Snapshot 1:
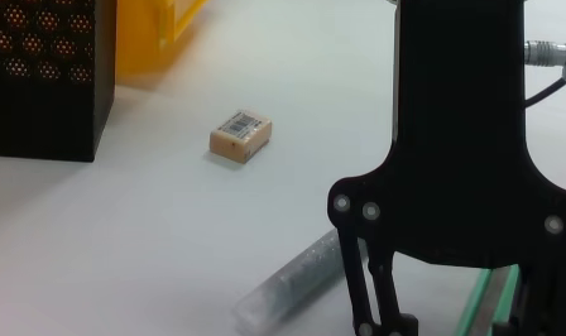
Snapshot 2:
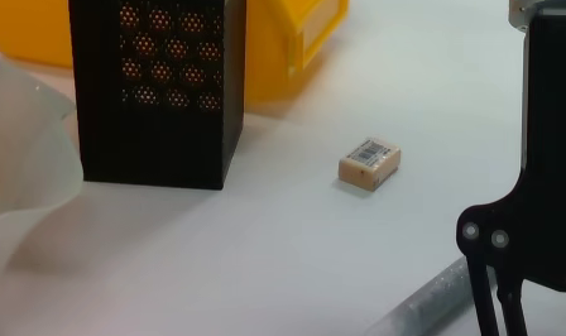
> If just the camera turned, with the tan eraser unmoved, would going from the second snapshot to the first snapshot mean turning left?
No
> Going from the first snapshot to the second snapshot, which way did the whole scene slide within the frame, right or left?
Right
